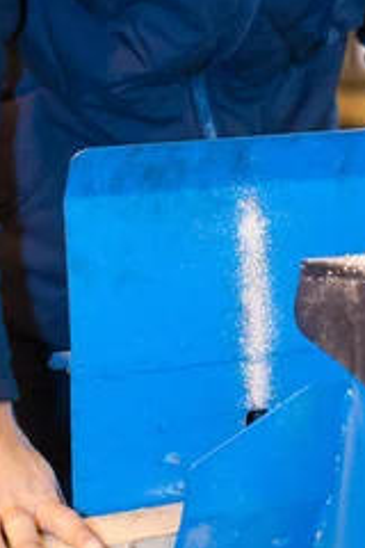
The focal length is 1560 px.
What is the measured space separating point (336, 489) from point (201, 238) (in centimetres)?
20

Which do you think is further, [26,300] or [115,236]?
[26,300]

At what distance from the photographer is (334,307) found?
80 cm

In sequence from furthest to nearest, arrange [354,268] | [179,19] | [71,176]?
[179,19] > [71,176] > [354,268]

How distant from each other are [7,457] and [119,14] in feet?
1.23

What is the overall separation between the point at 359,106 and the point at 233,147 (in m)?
3.85

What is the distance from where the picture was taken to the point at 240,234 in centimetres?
101

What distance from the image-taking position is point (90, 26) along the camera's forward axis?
123 cm

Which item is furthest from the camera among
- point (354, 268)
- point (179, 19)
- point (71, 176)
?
point (179, 19)

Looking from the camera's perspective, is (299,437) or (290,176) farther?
(290,176)

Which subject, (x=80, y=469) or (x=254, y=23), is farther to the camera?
(x=254, y=23)

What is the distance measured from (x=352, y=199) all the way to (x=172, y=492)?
224 mm

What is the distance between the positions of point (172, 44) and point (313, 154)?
229 millimetres

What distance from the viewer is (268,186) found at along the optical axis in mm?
1011

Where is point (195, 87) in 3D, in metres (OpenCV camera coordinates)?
(0.01, -0.15, 1.24)

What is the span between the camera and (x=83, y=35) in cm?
123

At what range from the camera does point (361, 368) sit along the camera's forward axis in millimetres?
787

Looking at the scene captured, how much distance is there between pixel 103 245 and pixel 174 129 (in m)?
0.31

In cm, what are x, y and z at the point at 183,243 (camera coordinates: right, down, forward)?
(0, -2, 99)

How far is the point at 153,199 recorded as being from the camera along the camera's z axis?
3.21ft

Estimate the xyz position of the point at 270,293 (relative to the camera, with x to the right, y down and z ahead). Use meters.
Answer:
(0.06, 0.01, 1.02)

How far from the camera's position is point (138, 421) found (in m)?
1.00

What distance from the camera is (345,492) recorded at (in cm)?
86
